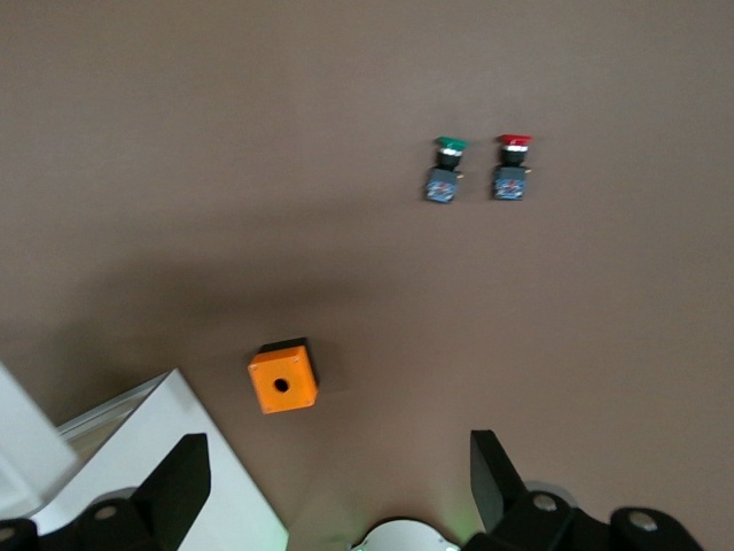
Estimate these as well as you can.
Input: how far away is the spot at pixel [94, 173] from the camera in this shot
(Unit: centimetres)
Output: I'd estimate 60.2 centimeters.
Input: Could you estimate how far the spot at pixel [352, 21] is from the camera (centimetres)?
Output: The camera is 53.3 centimeters from the spot at pixel [352, 21].
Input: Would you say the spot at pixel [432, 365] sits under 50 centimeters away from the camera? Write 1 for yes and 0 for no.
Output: 0
